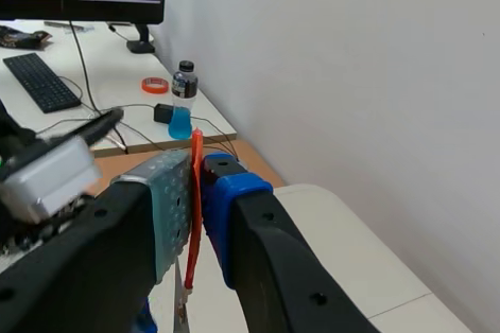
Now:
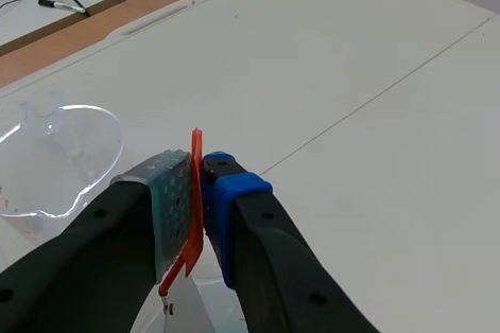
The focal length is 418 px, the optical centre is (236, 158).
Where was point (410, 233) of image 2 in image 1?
out of view
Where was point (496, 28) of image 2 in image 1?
[428, 303]
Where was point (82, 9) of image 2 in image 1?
[123, 146]
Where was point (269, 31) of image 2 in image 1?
hidden
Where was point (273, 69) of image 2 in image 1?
hidden
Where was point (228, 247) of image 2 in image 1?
on the gripper
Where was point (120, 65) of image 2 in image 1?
hidden
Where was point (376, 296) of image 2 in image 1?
out of view
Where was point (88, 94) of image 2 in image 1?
hidden
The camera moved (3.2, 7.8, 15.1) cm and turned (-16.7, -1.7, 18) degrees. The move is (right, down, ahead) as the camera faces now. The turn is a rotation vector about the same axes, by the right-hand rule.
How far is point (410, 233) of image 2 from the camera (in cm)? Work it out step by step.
In image 1: out of view, so can't triangulate
Estimated depth: about 30.1 cm
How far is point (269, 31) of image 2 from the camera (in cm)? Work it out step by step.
In image 1: hidden, so can't triangulate
Estimated depth: about 47.0 cm
